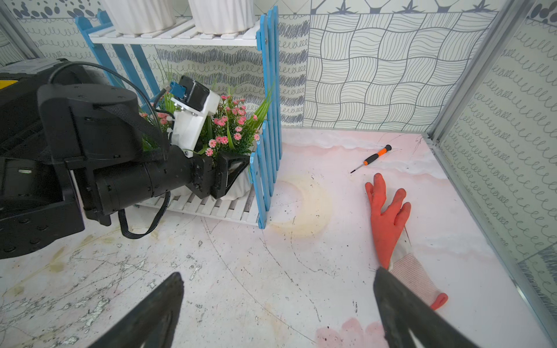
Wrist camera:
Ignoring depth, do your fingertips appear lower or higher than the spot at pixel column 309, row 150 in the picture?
lower
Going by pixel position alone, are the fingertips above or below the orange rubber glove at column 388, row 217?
below
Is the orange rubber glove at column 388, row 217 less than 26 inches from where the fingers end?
yes
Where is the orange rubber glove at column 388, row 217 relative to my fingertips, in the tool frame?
right 8.0 inches, down 5.5 inches, forward 8.7 inches
